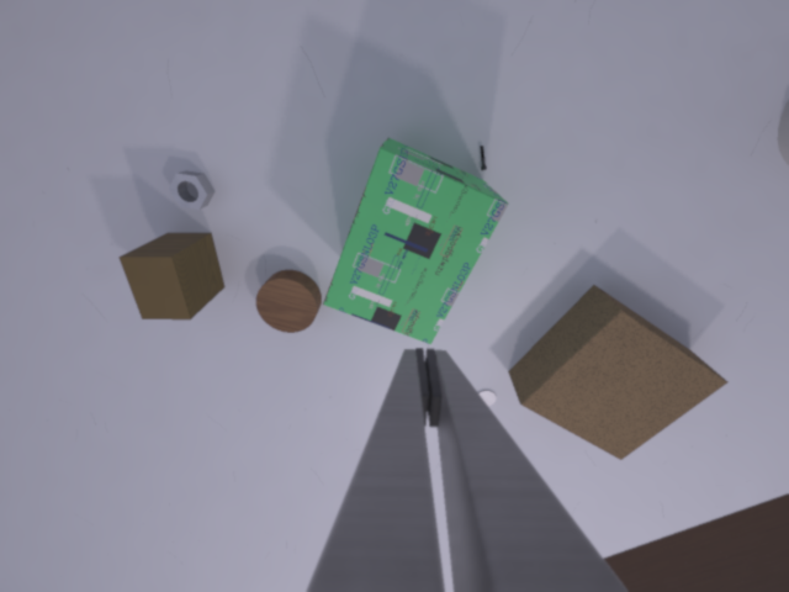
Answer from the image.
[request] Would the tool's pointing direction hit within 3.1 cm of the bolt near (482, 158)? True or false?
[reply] false
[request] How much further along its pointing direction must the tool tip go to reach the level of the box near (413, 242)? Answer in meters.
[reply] The axial distance from the jaws to the box near (413, 242) is 0.125 m.
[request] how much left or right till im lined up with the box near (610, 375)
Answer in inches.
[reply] Compared with the fingertips, the box near (610, 375) sits off to the side by 6.7 in right.
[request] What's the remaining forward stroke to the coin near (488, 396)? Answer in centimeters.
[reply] Measured along the approach axis, the fingertips are short of the coin near (488, 396) by 20.3 cm.
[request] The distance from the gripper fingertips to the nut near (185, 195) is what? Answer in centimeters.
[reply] The separation between the fingertips and the nut near (185, 195) measures 27.2 cm.
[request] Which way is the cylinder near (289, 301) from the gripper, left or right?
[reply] The lateral correction needed for the cylinder near (289, 301) is to the left.
